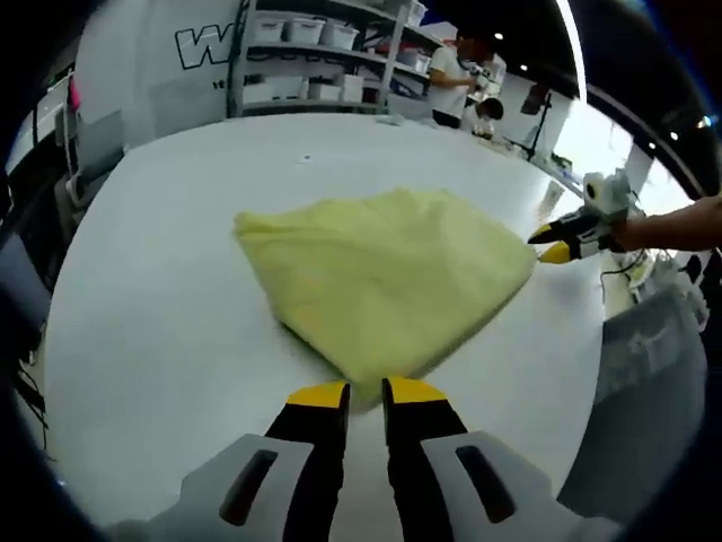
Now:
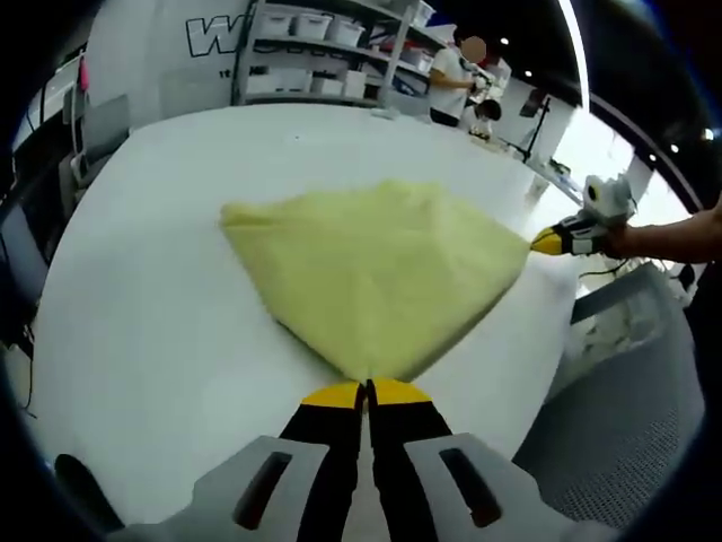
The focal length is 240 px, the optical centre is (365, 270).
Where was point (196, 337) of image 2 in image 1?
hidden
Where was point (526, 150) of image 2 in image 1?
[530, 148]
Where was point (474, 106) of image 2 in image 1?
[475, 105]
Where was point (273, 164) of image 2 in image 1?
[284, 193]
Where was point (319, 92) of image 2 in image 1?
[317, 98]
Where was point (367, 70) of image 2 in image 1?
[363, 73]
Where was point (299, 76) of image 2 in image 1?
[295, 83]
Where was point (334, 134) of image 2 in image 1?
[345, 149]
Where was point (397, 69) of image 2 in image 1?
[394, 71]
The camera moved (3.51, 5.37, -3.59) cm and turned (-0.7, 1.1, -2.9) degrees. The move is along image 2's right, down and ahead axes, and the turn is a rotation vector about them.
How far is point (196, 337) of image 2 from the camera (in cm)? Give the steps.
Same point in image 1: hidden, so can't triangulate
Depth ≈ 13.1 cm
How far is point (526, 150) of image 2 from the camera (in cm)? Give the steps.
Same point in image 1: (530, 148)
Lens distortion: too large to triangulate
Depth ≈ 162.6 cm
